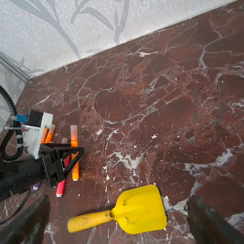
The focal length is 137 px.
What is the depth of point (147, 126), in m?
0.343
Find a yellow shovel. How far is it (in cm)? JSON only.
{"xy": [137, 207], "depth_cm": 25.1}
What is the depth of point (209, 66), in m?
0.347
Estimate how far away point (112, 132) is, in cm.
37.8
